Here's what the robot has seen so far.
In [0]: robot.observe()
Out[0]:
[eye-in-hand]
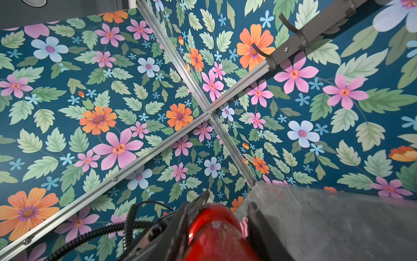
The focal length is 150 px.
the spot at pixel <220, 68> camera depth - 50.9 cm
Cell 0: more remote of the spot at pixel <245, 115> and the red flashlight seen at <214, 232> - the spot at pixel <245, 115>
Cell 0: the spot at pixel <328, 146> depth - 38.2 cm
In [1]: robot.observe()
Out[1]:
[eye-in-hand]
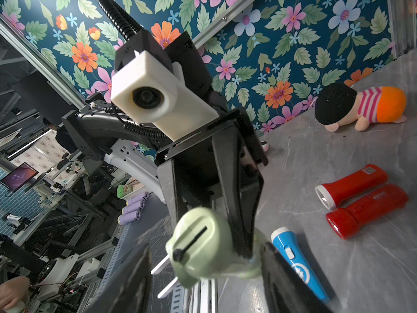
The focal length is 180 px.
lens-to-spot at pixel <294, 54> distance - 57.8 cm
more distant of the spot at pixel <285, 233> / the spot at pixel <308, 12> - the spot at pixel <308, 12>
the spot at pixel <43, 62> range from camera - 58.7 cm
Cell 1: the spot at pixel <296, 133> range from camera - 59.8 cm
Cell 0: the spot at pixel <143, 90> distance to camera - 58.2 cm
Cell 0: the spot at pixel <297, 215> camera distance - 42.9 cm
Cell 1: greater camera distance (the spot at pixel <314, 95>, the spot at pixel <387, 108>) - the spot at pixel <314, 95>
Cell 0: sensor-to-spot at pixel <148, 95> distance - 58.8 cm
